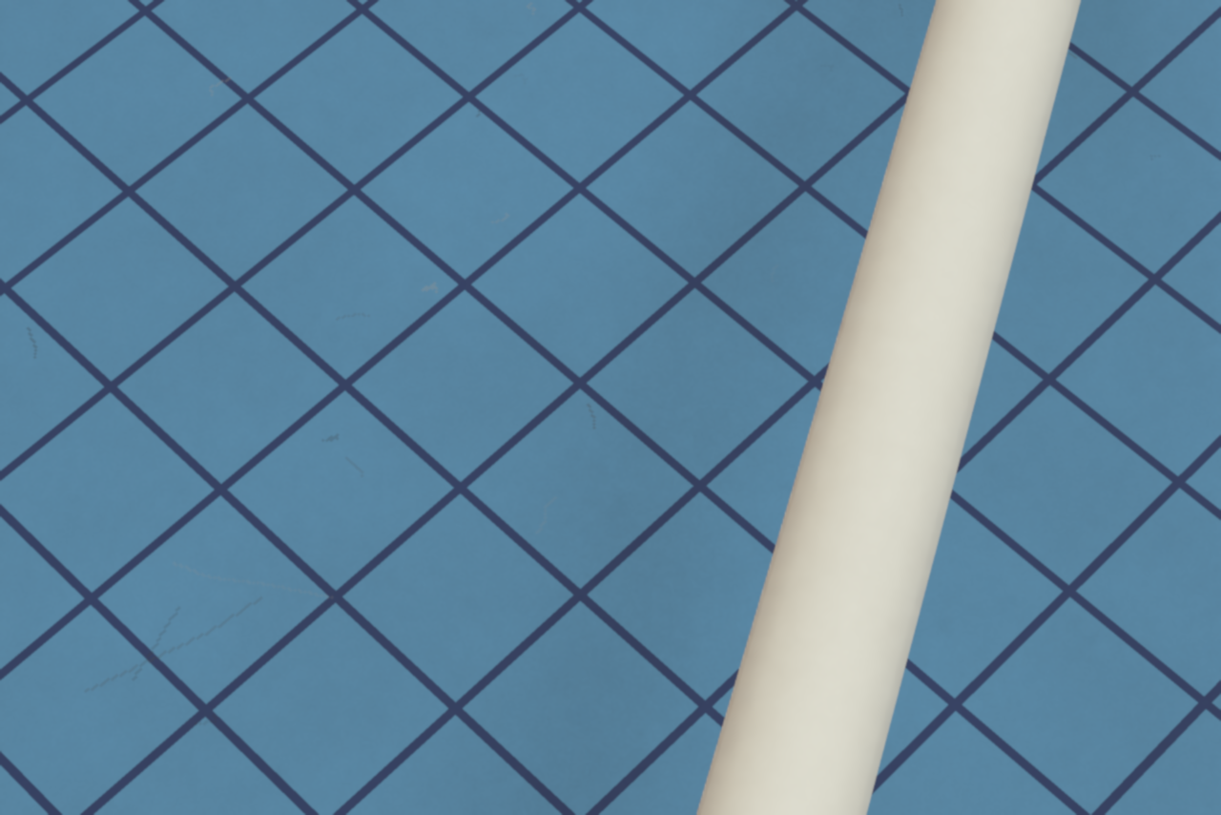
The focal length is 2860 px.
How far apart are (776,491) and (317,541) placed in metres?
0.091

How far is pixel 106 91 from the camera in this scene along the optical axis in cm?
61.2

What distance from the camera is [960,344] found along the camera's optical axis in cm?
33.1

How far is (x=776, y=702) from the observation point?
12.09 inches

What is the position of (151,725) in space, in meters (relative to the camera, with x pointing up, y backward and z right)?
(-0.060, -0.539, -0.087)

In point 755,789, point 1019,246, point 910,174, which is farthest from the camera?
point 1019,246

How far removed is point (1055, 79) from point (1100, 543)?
0.713ft

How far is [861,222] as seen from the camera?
0.595m

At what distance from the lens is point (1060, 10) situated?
0.356 metres

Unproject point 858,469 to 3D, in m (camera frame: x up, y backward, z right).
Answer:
(-0.007, -0.321, 0.028)

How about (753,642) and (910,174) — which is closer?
(753,642)

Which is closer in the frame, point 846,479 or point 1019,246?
point 846,479

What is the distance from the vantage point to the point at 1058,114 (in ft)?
1.995

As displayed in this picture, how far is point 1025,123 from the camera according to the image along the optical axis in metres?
0.347

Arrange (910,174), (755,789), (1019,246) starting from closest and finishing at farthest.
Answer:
(755,789)
(910,174)
(1019,246)

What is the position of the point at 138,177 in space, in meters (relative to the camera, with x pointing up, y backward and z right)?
(0.048, -0.601, -0.099)

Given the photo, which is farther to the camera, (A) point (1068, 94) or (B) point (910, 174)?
(A) point (1068, 94)

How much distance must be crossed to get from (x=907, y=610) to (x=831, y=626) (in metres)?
0.011

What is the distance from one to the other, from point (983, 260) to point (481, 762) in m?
0.226

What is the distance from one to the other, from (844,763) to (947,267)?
2.49 inches

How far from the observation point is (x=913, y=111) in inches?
13.76

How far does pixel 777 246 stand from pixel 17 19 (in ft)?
0.571

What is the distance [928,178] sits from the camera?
0.340 metres
